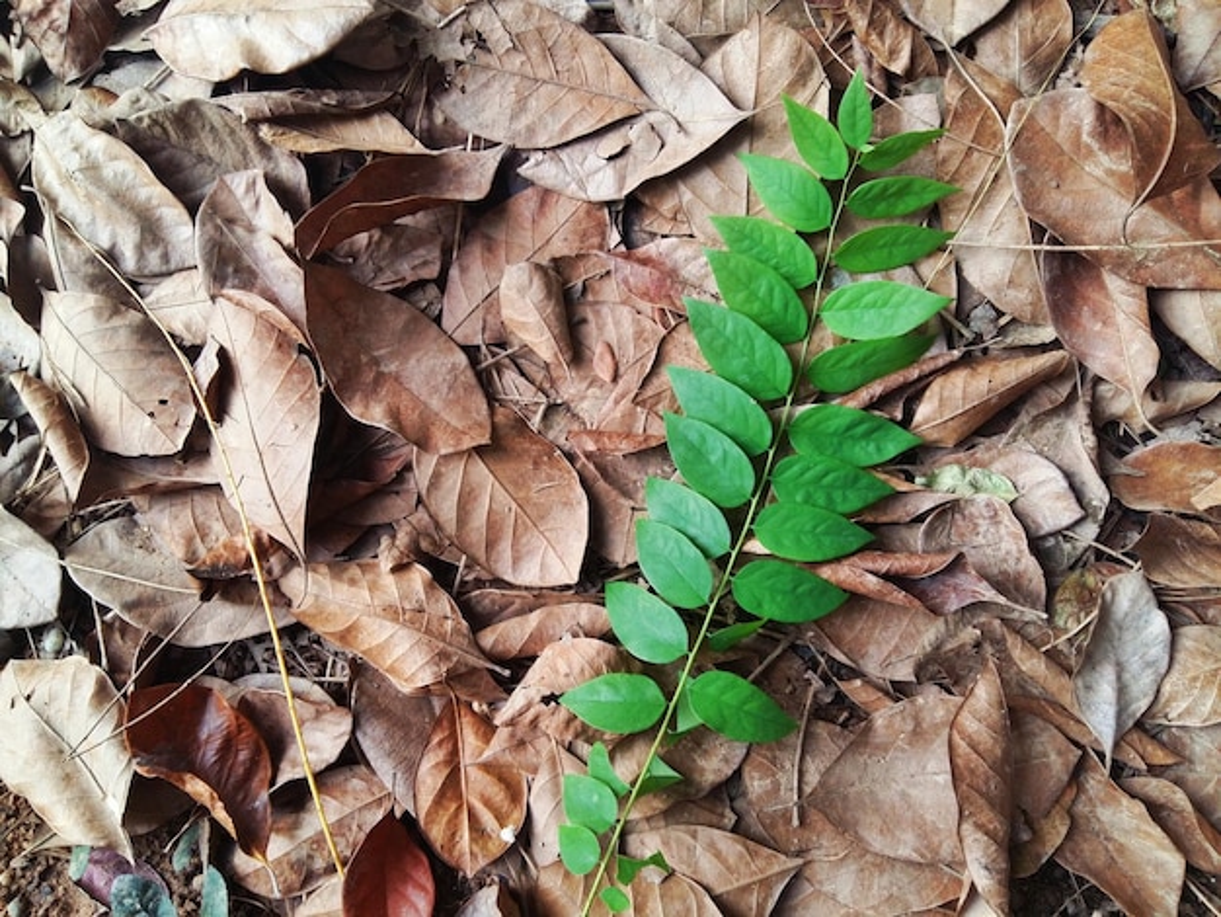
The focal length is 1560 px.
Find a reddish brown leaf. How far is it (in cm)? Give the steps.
Location: (205, 756)
Endpoints: (141, 689), (270, 834)
Span in the image = √((270 - 141)² + (834 - 689)²) = 194 px
Actual span ≈ 6.7 cm
Depth = focal length · actual span / span in the image = 1560 · 6.7 / 194 = 53.9 cm
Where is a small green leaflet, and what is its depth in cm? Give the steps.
Location: (849, 436)
Endpoints: (788, 428), (919, 443)
Span in the image = √((919 - 788)² + (443 - 428)²) = 132 px
Actual span ≈ 4.4 cm
Depth = focal length · actual span / span in the image = 1560 · 4.4 / 132 = 52.0 cm
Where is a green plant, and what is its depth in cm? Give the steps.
Location: (759, 455)
Endpoints: (584, 912), (865, 86)
Span in the image = √((865 - 584)² + (912 - 86)²) = 872 px
Actual span ≈ 29.1 cm
Depth = focal length · actual span / span in the image = 1560 · 29.1 / 872 = 52.1 cm
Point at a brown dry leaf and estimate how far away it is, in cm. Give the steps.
Location: (266, 414)
Endpoints: (250, 293), (293, 553)
Span in the image = √((293 - 250)² + (553 - 293)²) = 264 px
Actual span ≈ 9.0 cm
Depth = focal length · actual span / span in the image = 1560 · 9.0 / 264 = 53.2 cm
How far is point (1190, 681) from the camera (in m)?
0.509
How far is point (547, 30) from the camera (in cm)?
54.4
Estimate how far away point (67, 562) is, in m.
0.556
